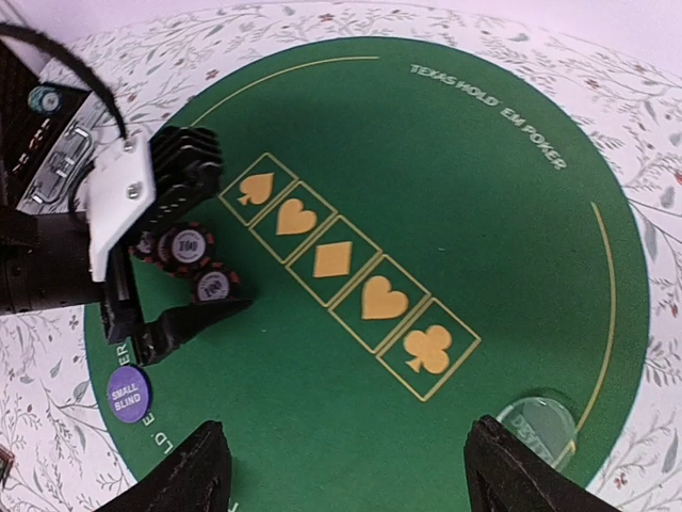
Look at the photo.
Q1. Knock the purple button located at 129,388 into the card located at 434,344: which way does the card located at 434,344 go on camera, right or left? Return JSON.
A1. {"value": "right"}

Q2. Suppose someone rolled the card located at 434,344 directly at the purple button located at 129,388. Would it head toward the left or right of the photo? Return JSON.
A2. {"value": "left"}

